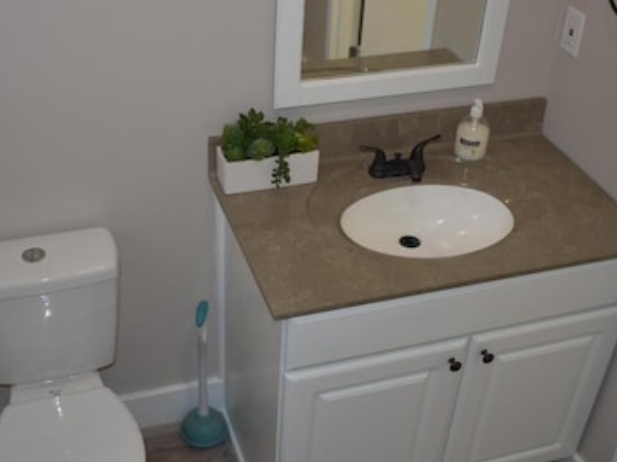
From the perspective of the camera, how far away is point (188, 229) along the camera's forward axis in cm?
229

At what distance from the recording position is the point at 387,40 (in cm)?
220

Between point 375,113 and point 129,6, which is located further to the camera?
point 375,113

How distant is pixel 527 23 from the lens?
2289mm

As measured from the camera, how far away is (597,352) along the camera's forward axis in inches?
88.6

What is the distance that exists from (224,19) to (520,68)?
0.85m

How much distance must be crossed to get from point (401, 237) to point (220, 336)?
2.17 feet

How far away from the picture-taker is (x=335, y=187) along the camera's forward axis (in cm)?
220

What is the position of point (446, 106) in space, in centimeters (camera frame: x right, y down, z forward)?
(37, -34, 235)

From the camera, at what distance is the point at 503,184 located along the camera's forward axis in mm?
2245

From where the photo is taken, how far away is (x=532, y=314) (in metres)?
2.08

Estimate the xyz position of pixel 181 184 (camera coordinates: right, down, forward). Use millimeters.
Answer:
(-331, -121, 2207)

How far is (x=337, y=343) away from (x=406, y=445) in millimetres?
474

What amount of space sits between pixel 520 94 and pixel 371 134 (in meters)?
0.45

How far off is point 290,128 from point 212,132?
207 mm

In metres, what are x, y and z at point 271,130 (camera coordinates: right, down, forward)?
(-0.09, -0.25, 2.10)

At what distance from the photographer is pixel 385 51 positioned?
7.26 feet

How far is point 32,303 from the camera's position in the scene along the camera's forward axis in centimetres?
203

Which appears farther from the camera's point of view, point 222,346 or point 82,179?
point 222,346

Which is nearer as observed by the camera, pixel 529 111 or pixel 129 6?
pixel 129 6

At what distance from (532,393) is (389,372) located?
485mm
